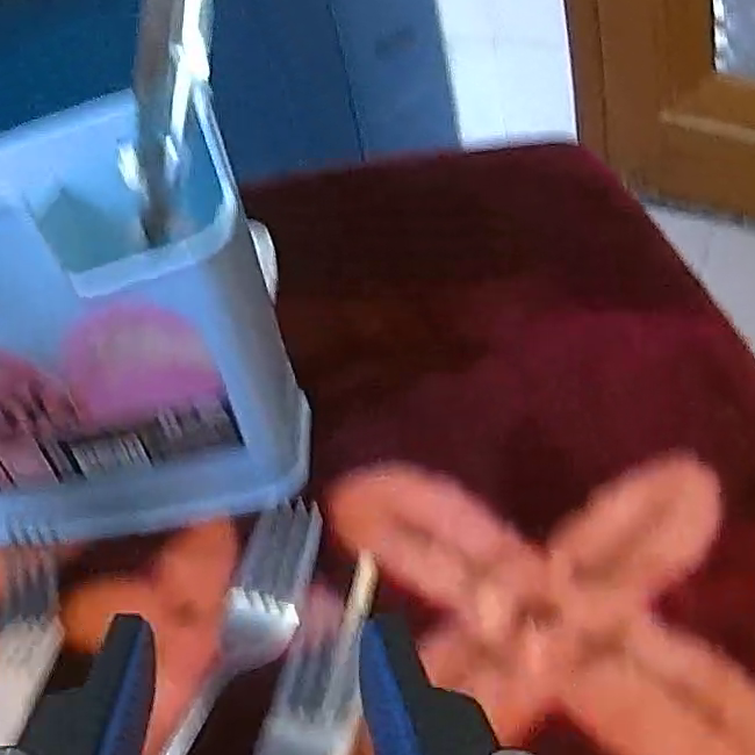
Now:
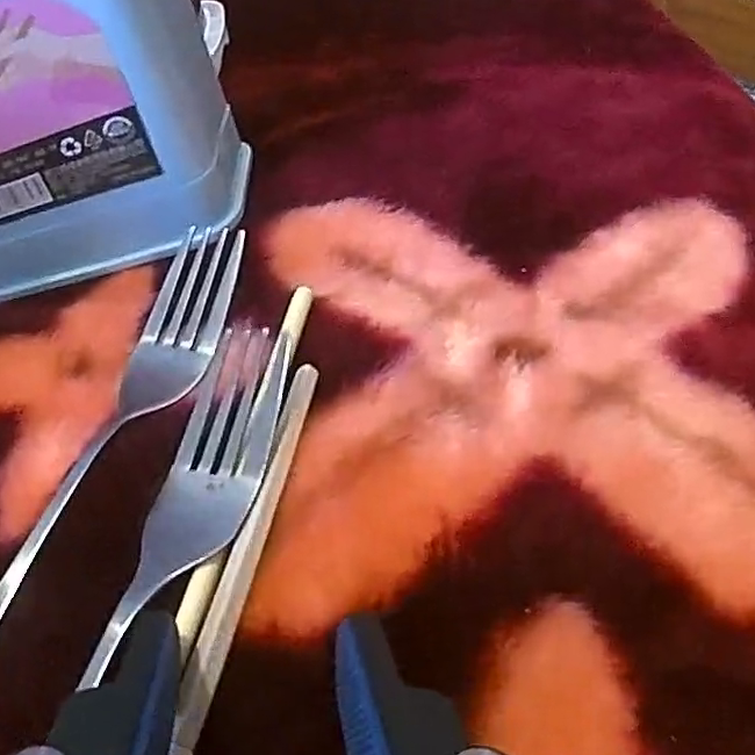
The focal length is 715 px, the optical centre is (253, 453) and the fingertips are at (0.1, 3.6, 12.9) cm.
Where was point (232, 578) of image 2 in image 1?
out of view
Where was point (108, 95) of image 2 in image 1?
[204, 385]
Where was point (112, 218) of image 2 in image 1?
[198, 479]
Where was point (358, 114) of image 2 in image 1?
[401, 371]
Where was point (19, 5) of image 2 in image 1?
[135, 312]
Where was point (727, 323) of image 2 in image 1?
[699, 573]
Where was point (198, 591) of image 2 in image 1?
out of view
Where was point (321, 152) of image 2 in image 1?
[371, 413]
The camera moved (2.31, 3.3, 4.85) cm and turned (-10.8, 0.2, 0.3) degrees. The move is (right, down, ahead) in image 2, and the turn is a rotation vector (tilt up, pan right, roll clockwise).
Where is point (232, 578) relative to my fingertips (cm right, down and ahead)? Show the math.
In image 1: out of view, so can't triangulate
Estimated depth ≈ 13.3 cm
Right of the camera = (x - centre x) · depth / focal length = (232 - 253) · 13.3 / 715 = -0.4 cm
Down from the camera = (y - centre y) · depth / focal length = (578 - 453) · 13.3 / 715 = 2.3 cm
From the fingertips = (right, down, depth) - fingertips = (-0.4, 2.3, 13.3) - (0.1, 3.6, 12.9) = (-0.5, -1.3, 0.4) cm
Is that point where the fingertips would close? maybe
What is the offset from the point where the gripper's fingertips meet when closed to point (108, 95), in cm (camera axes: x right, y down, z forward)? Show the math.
In image 1: (204, 385)
Lens distortion: too large to triangulate
Estimated depth ≈ 17.5 cm
Right of the camera ≈ -4.0 cm
Down from the camera ≈ -9.8 cm
From the fingertips = (right, down, depth) - fingertips = (-4.0, -9.8, 17.5) - (0.1, 3.6, 12.9) = (-4.1, -13.4, 4.6) cm
Is that point where the fingertips would close? no
